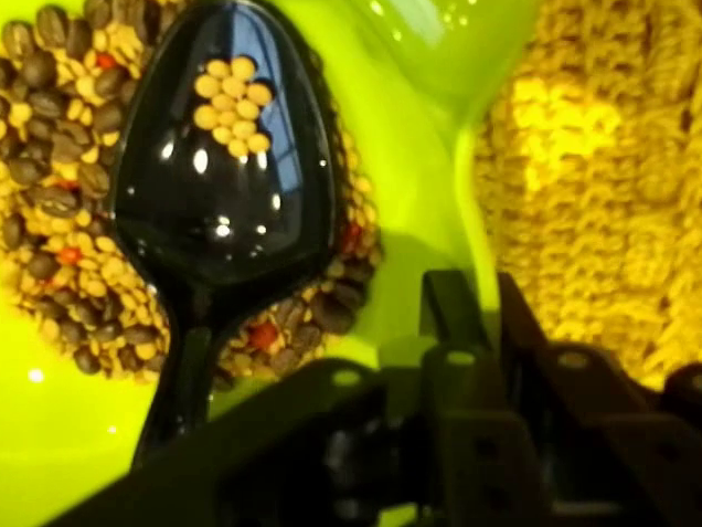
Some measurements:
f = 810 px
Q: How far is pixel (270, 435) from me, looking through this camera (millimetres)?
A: Estimated at 106 millimetres.
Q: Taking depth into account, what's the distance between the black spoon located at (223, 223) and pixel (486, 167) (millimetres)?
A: approx 75 millimetres
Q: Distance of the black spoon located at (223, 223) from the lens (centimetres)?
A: Depth: 20.3 centimetres.
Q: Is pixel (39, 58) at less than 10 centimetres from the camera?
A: nope
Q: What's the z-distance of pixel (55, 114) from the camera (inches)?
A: 8.2 inches, roughly.
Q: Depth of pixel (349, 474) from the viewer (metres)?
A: I'd estimate 0.122 metres.
